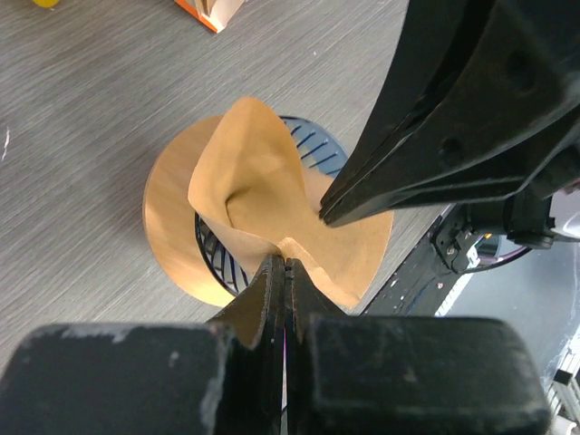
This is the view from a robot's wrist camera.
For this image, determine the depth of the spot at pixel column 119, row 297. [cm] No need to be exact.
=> 32
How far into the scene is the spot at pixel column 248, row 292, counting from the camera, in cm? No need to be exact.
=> 10
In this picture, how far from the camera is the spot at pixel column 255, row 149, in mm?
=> 166
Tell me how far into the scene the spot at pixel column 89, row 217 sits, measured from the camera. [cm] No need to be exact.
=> 30
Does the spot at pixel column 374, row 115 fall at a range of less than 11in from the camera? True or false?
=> True.
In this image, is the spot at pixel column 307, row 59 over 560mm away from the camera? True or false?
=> False.
